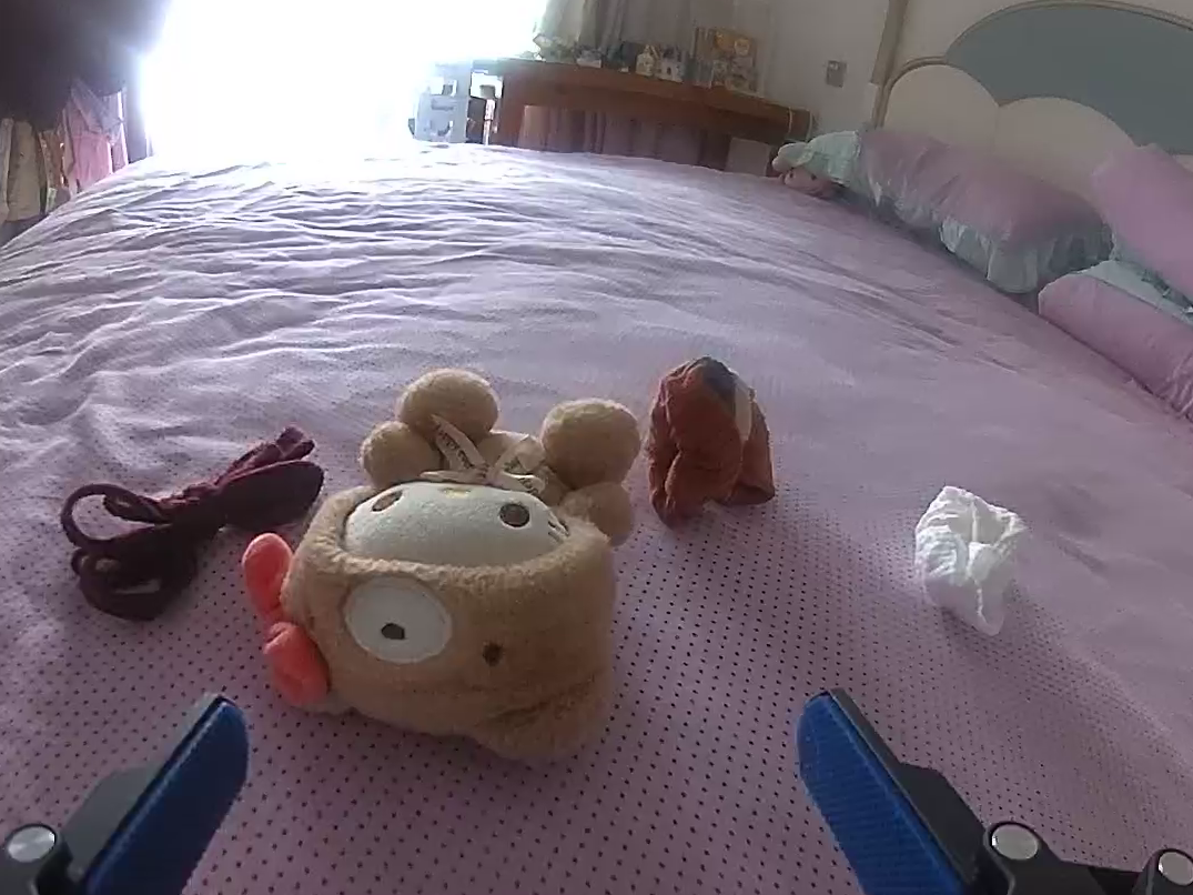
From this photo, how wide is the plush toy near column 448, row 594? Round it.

8 cm, roughly.

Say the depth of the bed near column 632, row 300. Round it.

Close to 50 cm.

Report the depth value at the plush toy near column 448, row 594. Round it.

15 cm or so.

